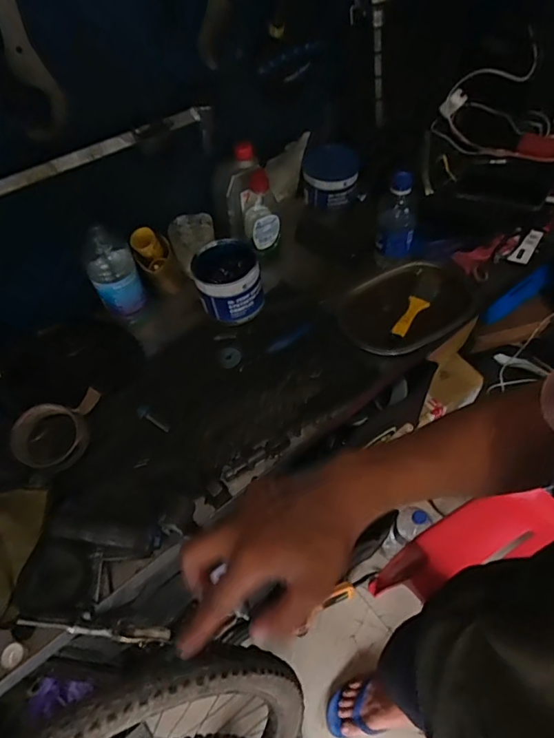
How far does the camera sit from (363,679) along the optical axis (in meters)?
1.212

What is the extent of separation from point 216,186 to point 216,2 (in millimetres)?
230

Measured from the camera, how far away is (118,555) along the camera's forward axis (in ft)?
1.880

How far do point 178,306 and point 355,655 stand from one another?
0.997 meters

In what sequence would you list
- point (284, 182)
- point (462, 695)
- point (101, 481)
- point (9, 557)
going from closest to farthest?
point (462, 695) → point (9, 557) → point (101, 481) → point (284, 182)

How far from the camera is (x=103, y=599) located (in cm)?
54.1

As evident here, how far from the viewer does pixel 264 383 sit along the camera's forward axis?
69.6 centimetres

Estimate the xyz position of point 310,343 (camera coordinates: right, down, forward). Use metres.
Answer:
(0.050, -0.038, 0.729)

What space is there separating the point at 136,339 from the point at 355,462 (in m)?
0.508

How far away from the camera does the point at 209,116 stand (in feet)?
2.369

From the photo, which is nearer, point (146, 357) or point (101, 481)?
point (101, 481)

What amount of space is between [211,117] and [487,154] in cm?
53.7

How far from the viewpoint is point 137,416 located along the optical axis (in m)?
0.682

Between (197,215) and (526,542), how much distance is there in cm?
87.9

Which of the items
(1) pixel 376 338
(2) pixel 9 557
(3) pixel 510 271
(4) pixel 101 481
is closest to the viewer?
(2) pixel 9 557

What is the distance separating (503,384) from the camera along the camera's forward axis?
50.27 inches

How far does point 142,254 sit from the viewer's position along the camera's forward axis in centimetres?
77.1

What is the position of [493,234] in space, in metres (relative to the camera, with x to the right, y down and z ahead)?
(0.372, -0.231, 0.833)

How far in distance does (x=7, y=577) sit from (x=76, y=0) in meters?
0.699

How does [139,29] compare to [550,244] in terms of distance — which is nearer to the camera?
[139,29]

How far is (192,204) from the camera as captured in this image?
769 millimetres

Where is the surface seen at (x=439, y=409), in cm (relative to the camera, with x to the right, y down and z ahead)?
(37.6, 9.3, 112.5)

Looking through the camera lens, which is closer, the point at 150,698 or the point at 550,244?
the point at 150,698
